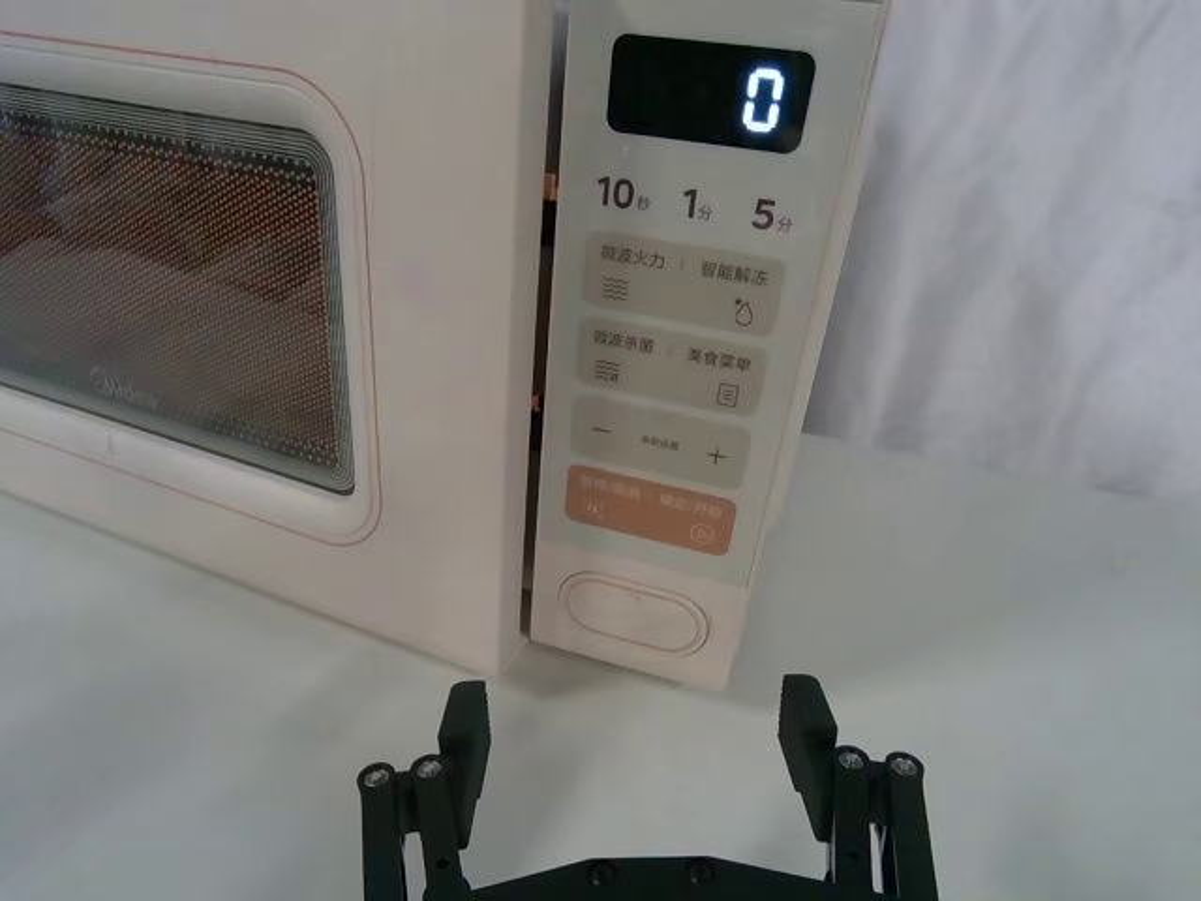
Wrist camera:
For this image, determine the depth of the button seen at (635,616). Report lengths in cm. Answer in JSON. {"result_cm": 27.5}
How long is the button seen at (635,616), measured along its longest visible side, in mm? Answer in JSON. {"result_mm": 56}
